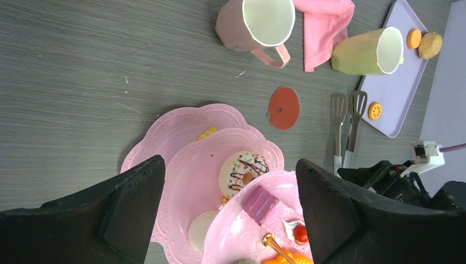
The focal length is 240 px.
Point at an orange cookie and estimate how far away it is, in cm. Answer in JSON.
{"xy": [415, 37], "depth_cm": 62.0}
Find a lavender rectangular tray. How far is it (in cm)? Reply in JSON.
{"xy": [390, 89], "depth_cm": 62.7}
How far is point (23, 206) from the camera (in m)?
0.311
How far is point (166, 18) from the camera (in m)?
0.351
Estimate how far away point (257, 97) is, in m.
0.446
